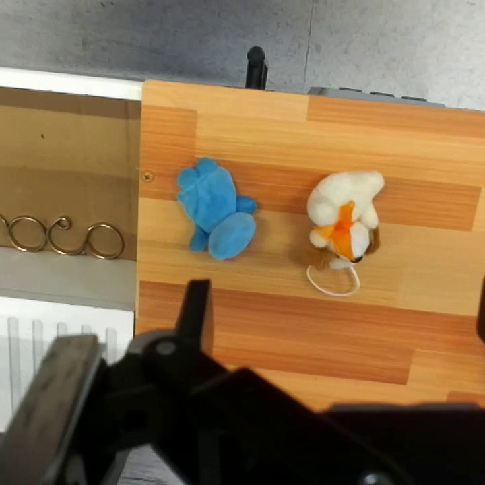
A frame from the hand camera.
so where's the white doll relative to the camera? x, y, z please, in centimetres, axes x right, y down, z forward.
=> [5.3, -2.7, 33.4]
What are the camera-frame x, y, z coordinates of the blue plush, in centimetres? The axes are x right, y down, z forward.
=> [-3.3, -2.3, 32.3]
